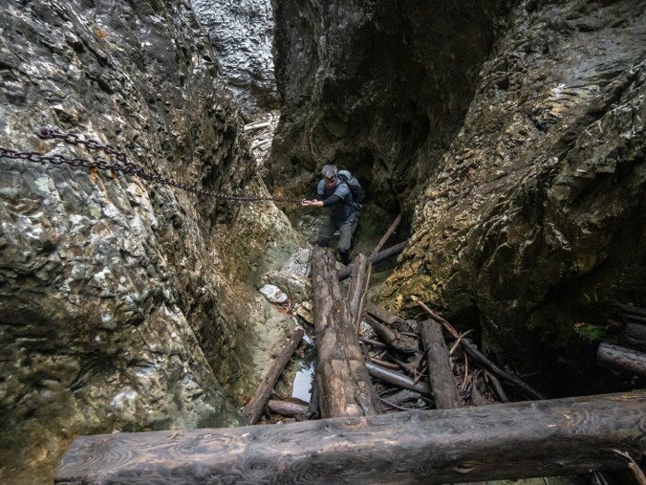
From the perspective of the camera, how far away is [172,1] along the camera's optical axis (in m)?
6.13

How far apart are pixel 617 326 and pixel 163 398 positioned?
363cm

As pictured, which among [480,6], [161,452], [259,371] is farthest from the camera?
[480,6]

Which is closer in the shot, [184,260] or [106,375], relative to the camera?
[106,375]

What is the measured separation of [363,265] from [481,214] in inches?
82.9

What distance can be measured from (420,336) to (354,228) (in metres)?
3.48

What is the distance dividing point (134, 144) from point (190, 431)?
277 cm

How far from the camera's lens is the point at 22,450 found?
229cm

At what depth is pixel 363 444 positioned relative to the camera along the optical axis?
2393 millimetres

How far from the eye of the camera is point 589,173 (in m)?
3.06

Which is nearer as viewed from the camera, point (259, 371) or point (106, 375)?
point (106, 375)

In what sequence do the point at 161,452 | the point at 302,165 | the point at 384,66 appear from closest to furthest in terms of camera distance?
the point at 161,452 < the point at 384,66 < the point at 302,165

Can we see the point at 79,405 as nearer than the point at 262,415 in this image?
Yes

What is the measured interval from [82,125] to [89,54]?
1050 millimetres

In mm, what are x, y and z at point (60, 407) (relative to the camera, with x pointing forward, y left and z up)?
(2447, 1692, -1066)

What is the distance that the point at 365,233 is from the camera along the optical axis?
30.6 ft

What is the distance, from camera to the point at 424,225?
579cm

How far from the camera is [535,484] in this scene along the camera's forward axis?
3.39 metres

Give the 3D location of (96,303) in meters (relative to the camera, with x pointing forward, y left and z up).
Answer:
(2.56, 1.53, -0.41)

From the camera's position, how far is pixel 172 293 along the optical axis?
10.6 feet

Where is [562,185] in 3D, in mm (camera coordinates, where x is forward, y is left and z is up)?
(3281, -2040, 488)

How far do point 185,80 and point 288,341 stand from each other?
409 centimetres

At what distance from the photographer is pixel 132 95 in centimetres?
423
